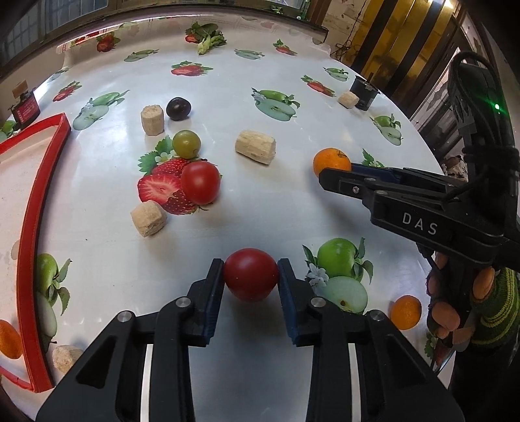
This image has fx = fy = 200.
**From this photo, how wide is the red tomato located at column 250, row 270?
[A] 4.7 cm
[B] 3.2 cm**
[B]

**What is the Euclidean distance between the dark plum located at column 179, row 107 and the red tomato located at column 250, row 270?
[A] 18.5 cm
[B] 11.5 cm**
[A]

**Between the beige block located at column 149, row 217 and the dark plum located at column 179, row 107, which is further from where the shot was taken?
[A] the beige block
[B] the dark plum**
[B]

**depth of the red tomato located at column 250, row 270
[A] 10.6 cm
[B] 21.8 cm**
[A]

